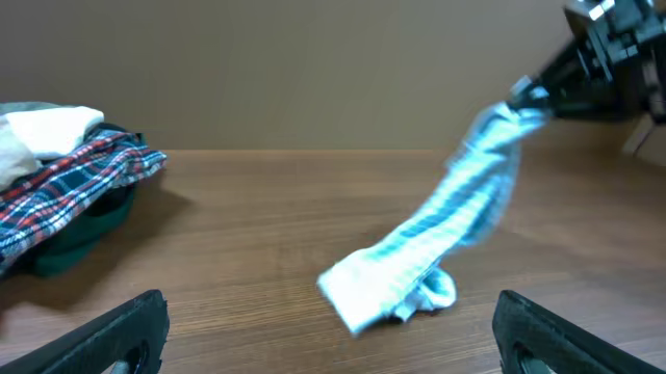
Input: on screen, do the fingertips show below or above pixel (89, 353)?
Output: above
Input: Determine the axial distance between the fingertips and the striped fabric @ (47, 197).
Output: 186mm
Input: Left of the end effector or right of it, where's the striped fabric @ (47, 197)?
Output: left
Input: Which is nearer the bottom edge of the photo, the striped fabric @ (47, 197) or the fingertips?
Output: the fingertips
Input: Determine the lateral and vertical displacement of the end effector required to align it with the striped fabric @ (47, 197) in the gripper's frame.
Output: 249mm to the left / 64mm down
